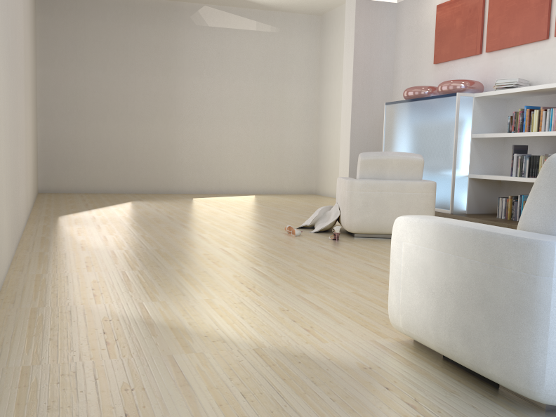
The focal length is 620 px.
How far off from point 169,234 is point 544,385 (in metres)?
4.56

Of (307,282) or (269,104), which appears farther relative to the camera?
(269,104)

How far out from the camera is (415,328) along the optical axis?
253 centimetres

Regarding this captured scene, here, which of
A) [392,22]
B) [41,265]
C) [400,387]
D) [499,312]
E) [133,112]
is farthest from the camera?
[133,112]

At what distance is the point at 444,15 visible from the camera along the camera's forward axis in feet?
28.0

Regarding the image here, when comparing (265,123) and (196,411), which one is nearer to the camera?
(196,411)

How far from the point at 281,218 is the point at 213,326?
197 inches

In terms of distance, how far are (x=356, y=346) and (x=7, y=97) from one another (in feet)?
9.56

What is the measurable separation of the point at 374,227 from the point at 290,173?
6638mm

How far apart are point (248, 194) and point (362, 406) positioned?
1046cm

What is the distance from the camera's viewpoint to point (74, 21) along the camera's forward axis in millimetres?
11015

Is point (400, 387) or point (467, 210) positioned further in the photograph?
point (467, 210)

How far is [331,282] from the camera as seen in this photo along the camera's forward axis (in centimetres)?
398

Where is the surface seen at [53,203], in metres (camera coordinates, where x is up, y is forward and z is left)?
(0.07, 8.99, 3.27)

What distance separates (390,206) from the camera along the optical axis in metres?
6.10

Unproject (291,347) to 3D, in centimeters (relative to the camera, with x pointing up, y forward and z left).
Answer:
(-58, 261, -6)

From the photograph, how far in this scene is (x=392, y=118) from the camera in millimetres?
8587

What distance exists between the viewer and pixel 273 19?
483 inches

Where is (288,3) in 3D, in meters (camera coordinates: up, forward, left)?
(3.79, 11.64, -0.19)

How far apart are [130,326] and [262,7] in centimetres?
1011

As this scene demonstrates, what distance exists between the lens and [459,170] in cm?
733

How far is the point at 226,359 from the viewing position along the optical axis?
7.97ft

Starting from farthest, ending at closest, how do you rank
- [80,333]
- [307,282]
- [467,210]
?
[467,210], [307,282], [80,333]
